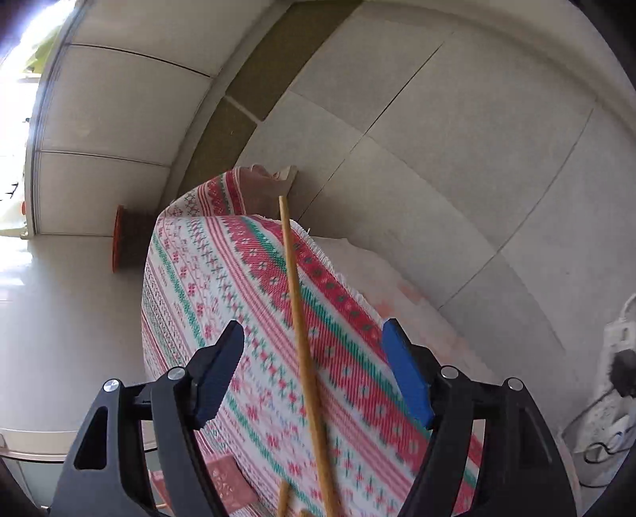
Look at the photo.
| the loose chopstick located at [300, 326] z distance from camera | 13.2 cm |
| more distant of pixel [274, 186] / pixel [414, 422] | Pixel [274, 186] |
| front-most of pixel [198, 177], pixel [511, 275] | Pixel [511, 275] |
| pixel [207, 195] depth from viewpoint | 31.0 cm |
